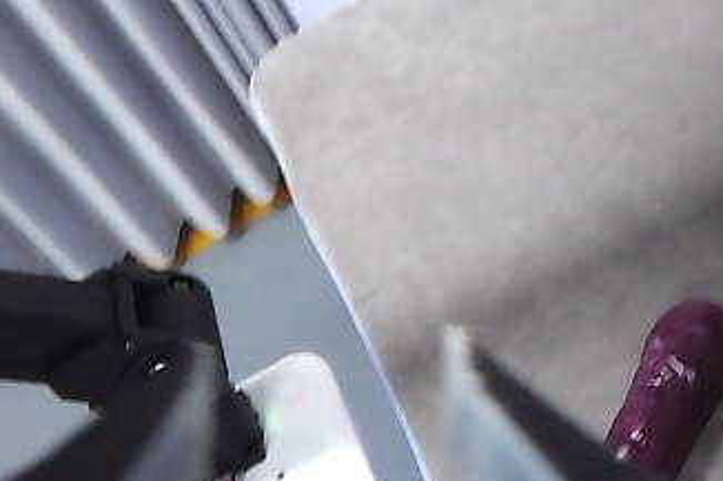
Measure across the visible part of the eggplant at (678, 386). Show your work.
Physical span ≈ 4.4 cm
Opposite edges: (637, 369), (719, 403)
Span in pixels = √((719 − 637)² + (403 − 369)²) = 89 px
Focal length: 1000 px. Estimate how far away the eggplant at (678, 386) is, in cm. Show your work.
Depth = focal length × physical span ÷ span in pixels = 1000 × 4.4 ÷ 89 = 49.4 cm
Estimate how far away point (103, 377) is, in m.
0.544
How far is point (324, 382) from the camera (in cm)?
64.6
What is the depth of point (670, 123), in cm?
66.9
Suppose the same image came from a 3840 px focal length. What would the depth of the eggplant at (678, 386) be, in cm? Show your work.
Depth = focal length × physical span ÷ span in pixels = 3840 × 4.4 ÷ 89 = 189.8 cm
